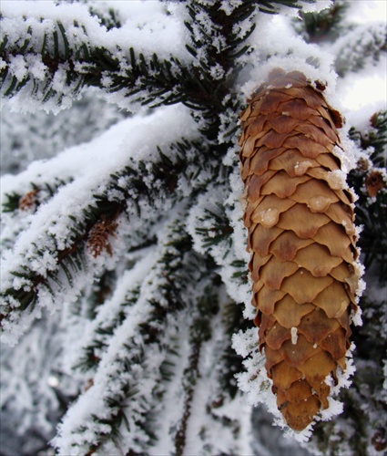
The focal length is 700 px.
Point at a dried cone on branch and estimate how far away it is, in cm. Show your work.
Location: (297, 240)
Opposite edges: (289, 73), (308, 423)
Size in pixels = √((308 - 289)² + (423 - 73)²) = 351 px
Actual size ≈ 12.0 cm
Depth = focal length · actual size / size in pixels = 700 · 12.0 / 351 = 23.9 cm
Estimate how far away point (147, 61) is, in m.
0.274
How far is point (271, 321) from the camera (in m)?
0.236
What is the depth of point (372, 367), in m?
0.323
